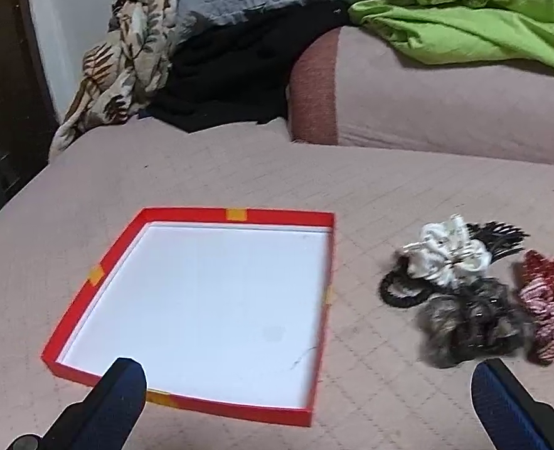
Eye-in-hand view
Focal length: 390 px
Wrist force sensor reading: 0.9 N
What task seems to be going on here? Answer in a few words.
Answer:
Probably putting hair accessories into the tray.
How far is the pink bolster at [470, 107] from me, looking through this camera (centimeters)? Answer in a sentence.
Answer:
The z-distance from the camera to the pink bolster at [470, 107] is 62.2 cm.
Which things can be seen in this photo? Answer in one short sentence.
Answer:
There is a shallow red-edged tray with a white inside, a group of scrunchies and hair accessories, a cushion, several cloths and two dark gripper tips.
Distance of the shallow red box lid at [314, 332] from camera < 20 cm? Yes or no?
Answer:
No
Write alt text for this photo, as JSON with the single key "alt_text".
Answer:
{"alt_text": "An empty red-rimmed white tray beside a pile of hair scrunchies on a light quilted surface, with cloths and a cushion behind."}
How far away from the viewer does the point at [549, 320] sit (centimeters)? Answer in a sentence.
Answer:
The point at [549, 320] appears at a camera distance of 27.7 cm.
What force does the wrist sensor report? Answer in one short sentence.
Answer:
The wrist sensor reports a force of 0.9 N.
